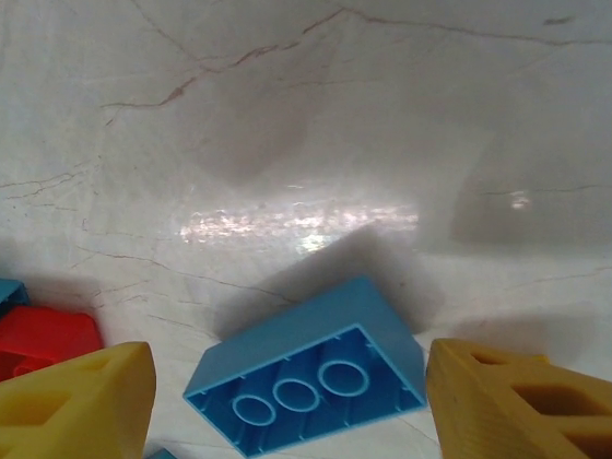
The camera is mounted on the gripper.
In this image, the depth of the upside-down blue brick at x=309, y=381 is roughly 114 millimetres.
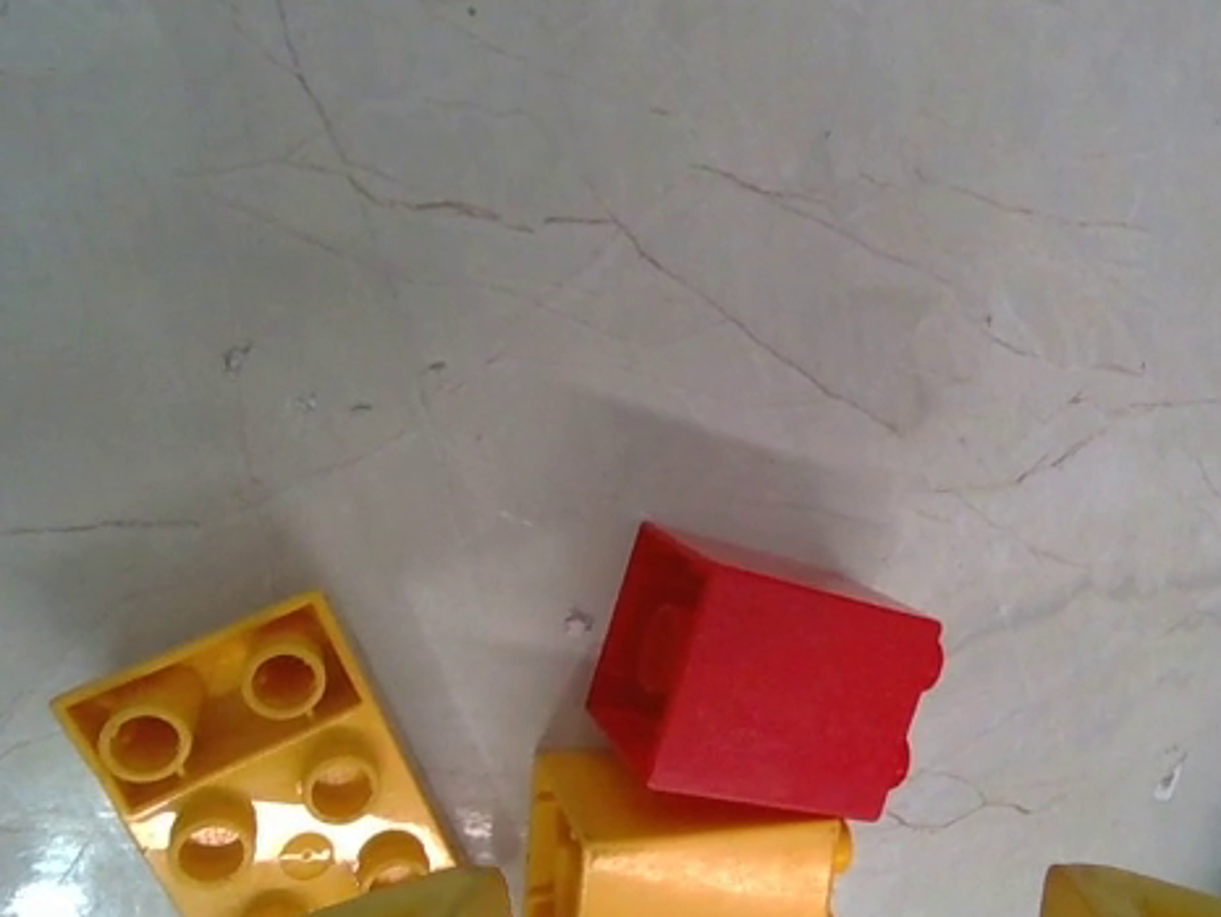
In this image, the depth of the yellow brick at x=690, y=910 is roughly 141 millimetres.
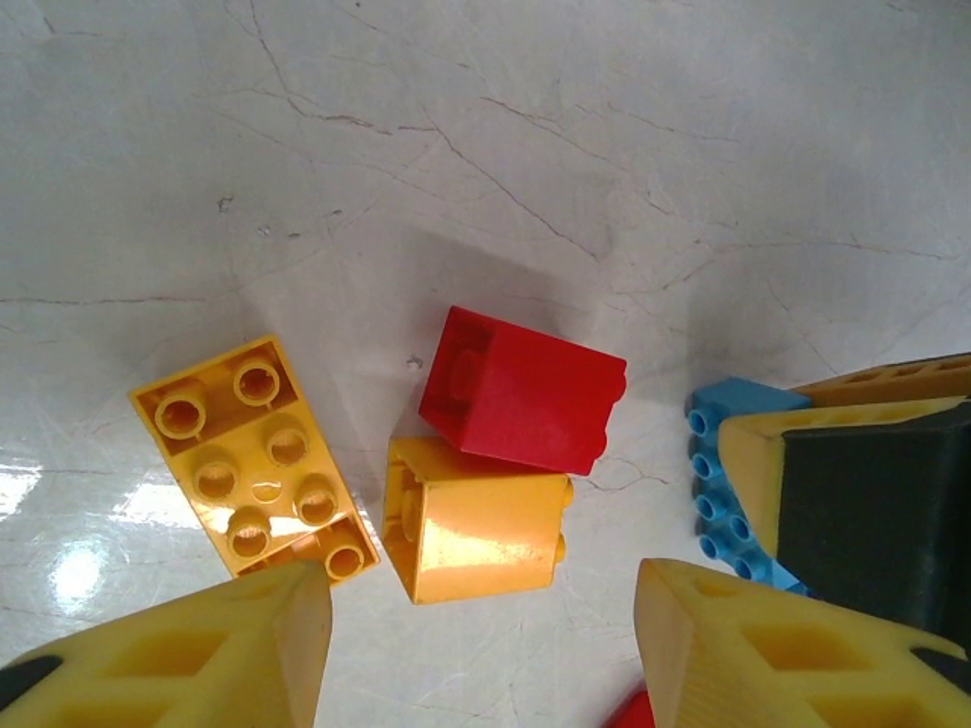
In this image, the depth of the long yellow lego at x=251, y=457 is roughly 131 millimetres.
